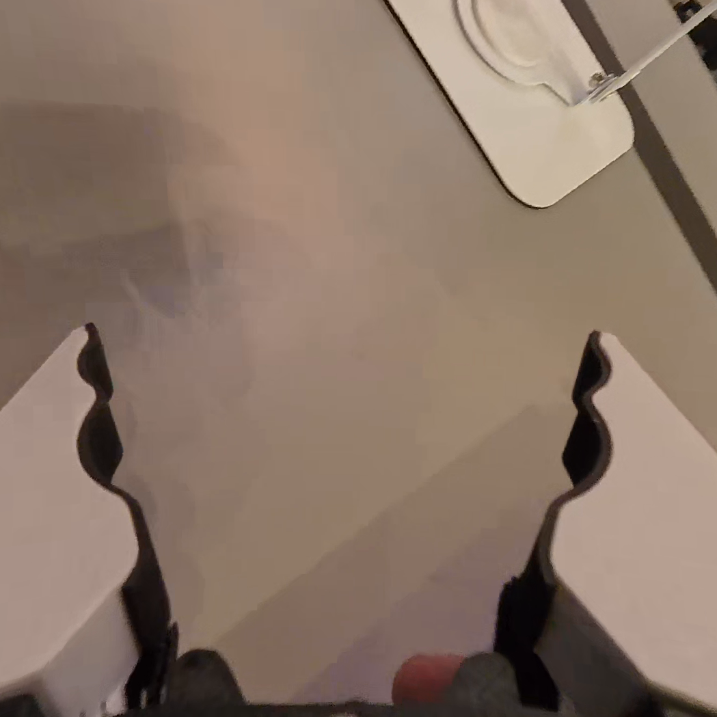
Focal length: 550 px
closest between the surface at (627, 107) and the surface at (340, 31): the surface at (340, 31)
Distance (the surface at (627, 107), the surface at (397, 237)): 0.28m
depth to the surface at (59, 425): 0.09m
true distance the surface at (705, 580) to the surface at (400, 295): 0.22m
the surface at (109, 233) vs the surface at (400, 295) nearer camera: the surface at (109, 233)
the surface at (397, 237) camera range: 0.29m
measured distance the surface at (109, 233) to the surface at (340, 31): 0.18m
